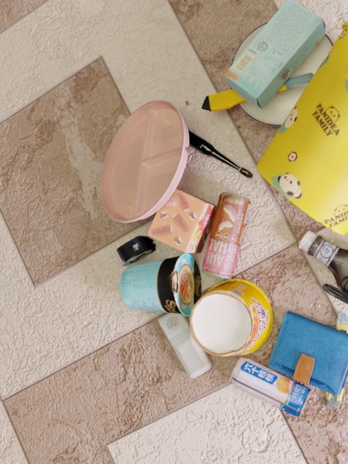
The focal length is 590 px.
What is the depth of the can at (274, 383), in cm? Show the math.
Opposite edges: (233, 368), (304, 402)
Actual size ≈ 13.5 cm
Apparent size = sqrt((304 - 233)^2 + (402 - 368)^2) = 79 px
Distance = focal length * actual size / apparent size = 590 * 13.5 / 79 = 100.8 cm
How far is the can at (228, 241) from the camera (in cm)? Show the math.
Opposite edges: (236, 195), (215, 276)
Actual size ≈ 14.7 cm
Apparent size = sqrt((236 - 215)^2 + (276 - 195)^2) = 84 px
Distance = focal length * actual size / apparent size = 590 * 14.7 / 84 = 103.2 cm
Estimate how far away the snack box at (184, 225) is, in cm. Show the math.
Opposite edges: (193, 195), (170, 247)
Actual size ≈ 9.9 cm
Apparent size = sqrt((193 - 170)^2 + (247 - 195)^2) = 57 px
Distance = focal length * actual size / apparent size = 590 * 9.9 / 57 = 102.5 cm
